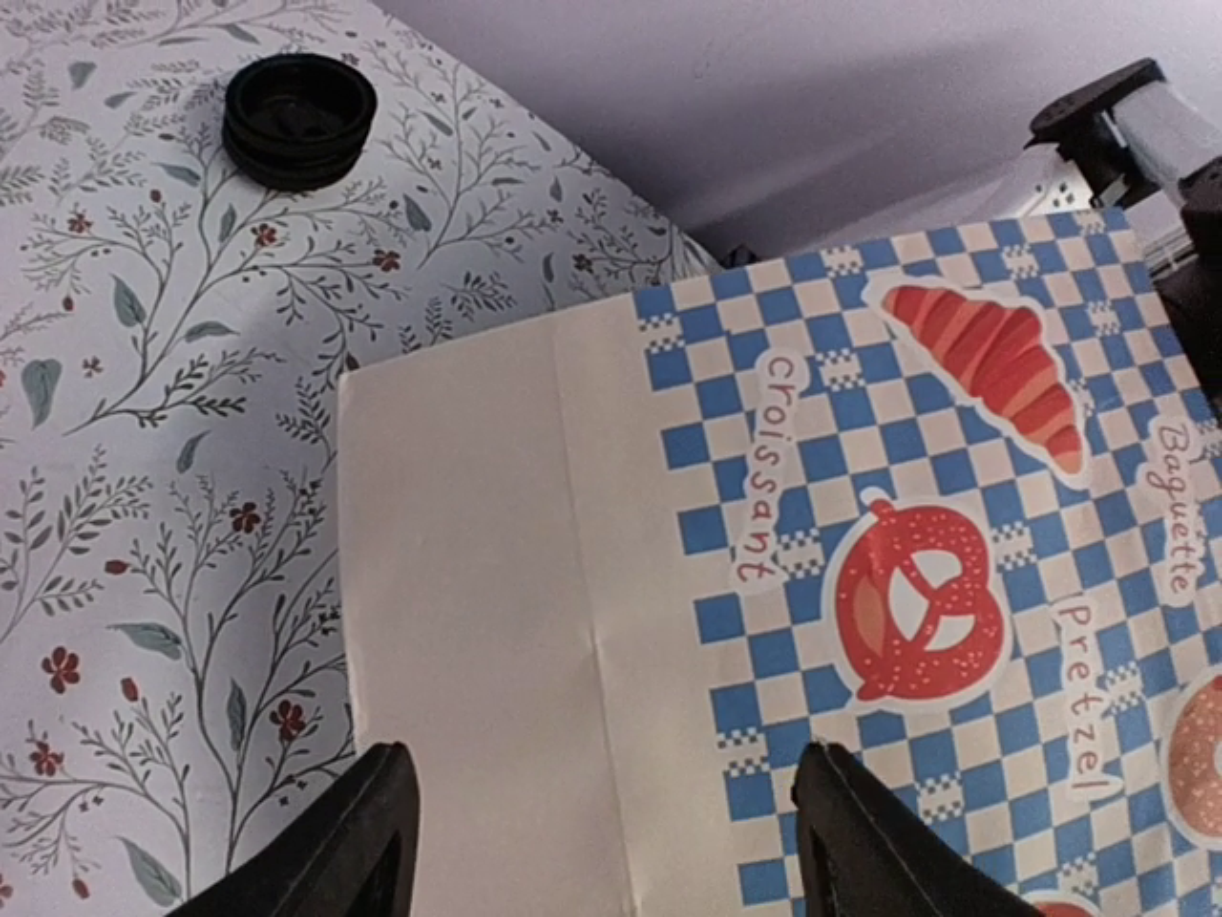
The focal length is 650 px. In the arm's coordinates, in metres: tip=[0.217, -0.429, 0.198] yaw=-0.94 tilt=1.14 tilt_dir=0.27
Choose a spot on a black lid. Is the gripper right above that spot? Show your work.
Black lid: at (298, 109)
Where the gripper would land: (317, 782)
Offset right in the picture ≈ -0.114 m
Offset up in the picture ≈ 0.336 m
Picture right, in the arm's axes = (cos(yaw), sin(yaw)) = (cos(-0.94), sin(-0.94)) = (0.590, -0.808)
Picture up, in the arm's axes = (-sin(yaw), cos(yaw)) = (0.808, 0.590)
Move = offset right × picture right + offset up × picture up = -0.114 × (0.590, -0.808) + 0.336 × (0.808, 0.590) = (0.204, 0.290) m
Goal = tip + move = (0.217, -0.429) + (0.204, 0.290) = (0.421, -0.139) m
Distance to move = √(0.204² + 0.290²) = 0.355 m
Lined up (within 0.02 m)? 0.355 ≥ 0.02, so no
